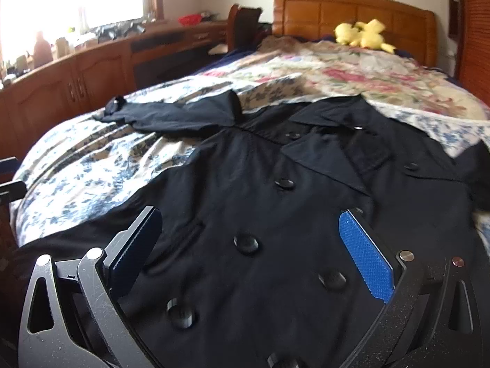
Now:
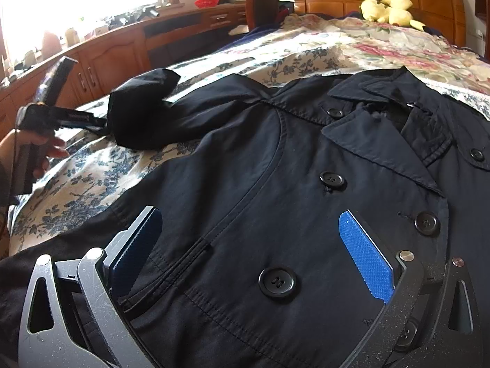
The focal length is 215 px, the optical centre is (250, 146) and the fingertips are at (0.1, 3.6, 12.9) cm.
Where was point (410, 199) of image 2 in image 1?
[341, 197]
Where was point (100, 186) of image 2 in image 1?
[110, 187]
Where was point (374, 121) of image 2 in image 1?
[323, 142]
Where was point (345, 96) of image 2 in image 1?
[303, 121]
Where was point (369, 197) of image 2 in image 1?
[310, 195]
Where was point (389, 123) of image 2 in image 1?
[335, 143]
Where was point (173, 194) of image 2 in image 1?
[173, 192]
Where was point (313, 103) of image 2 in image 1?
[276, 126]
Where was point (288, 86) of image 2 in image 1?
[257, 113]
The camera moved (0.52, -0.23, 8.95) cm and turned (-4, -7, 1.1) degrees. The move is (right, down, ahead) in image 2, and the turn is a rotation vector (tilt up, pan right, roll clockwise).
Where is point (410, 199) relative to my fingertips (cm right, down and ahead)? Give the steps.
In image 1: (341, 197)
Lens distortion: too large to triangulate
Depth: about 14.5 cm
Right of the camera: about 13.9 cm
Down from the camera: about 4.6 cm
From the fingertips = (right, down, depth) - fingertips = (13.9, 4.6, 14.5) - (0.1, 3.6, 12.9) = (13.8, 1.0, 1.6) cm
Between the fingers? no
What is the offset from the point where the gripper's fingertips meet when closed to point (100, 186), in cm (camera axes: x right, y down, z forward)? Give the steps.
In image 1: (110, 187)
Lens distortion: noticeable, but triangulation still works here
Corrected for the turn = (110, 187) rotated by (4, 7, -1.1) degrees = (147, 172)
Parallax in x = 147 - 100 = 47 px
Pixels from centre = 147 - 250 = -103 px
Depth = (focal length * move right - pixels from centre * move ahead) / parallax = (215 * 0.52 - (-103) * 8.95) / 47 = (111.8 - (-921.85)) / 47 = 1033.65 / 47 = 22.0 cm
Right of the camera: about -19.1 cm
Down from the camera: about 4.9 cm
From the fingertips = (right, down, depth) - fingertips = (-19.1, 4.9, 22.0) - (0.1, 3.6, 12.9) = (-19.2, 1.3, 9.1) cm
Between the fingers? no
